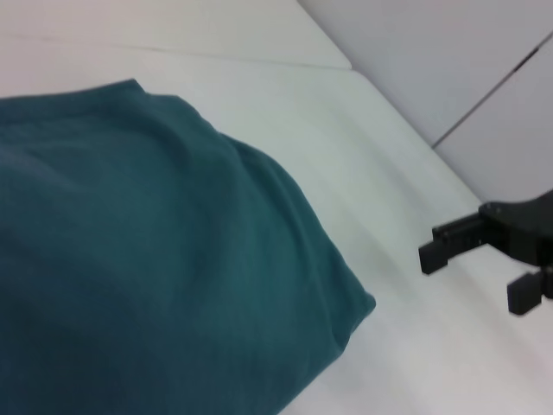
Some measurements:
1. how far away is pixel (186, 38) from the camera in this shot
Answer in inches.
22.1 inches.
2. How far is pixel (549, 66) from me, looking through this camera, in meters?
0.733 meters.
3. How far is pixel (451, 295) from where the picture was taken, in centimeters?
54.9 centimeters.
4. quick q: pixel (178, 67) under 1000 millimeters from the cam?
Yes.
